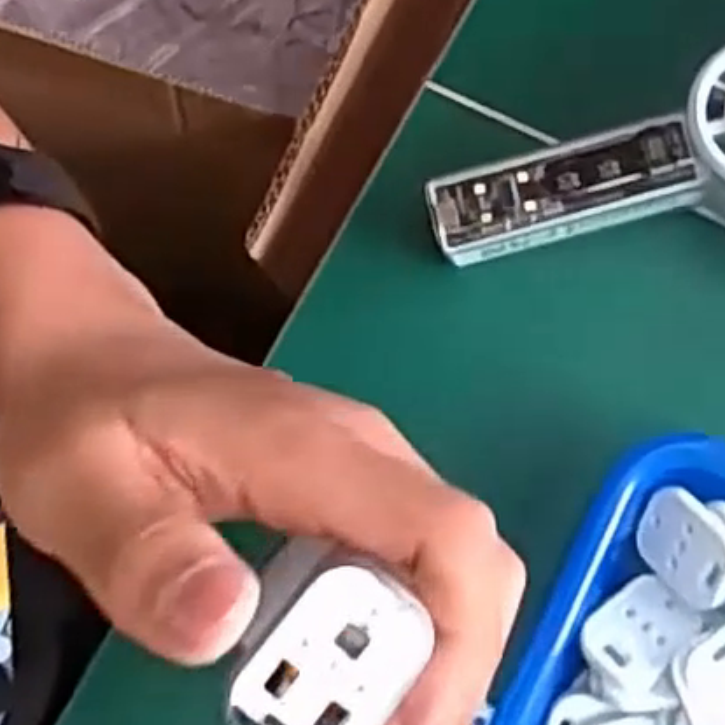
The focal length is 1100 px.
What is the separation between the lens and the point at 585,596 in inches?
14.72

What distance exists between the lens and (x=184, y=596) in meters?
0.22

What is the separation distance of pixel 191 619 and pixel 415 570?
47 millimetres

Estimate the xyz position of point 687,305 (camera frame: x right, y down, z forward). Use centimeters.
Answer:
(13.3, -2.3, 43.6)

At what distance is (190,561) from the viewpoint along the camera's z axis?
0.735ft

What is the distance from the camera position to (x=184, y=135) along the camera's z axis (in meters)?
0.48

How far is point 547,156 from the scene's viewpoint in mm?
385

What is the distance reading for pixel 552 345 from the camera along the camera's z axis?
45.4 cm

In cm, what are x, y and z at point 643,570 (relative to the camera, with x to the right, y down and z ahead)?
(9.8, 7.1, 38.1)

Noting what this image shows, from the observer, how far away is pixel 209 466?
255 mm

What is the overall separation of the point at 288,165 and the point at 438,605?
0.25m

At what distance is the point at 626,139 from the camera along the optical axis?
377 mm

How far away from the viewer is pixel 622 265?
1.426 ft

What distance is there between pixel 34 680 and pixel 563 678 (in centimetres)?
17.9

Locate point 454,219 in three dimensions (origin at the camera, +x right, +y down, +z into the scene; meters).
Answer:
(0.034, -0.052, 0.394)
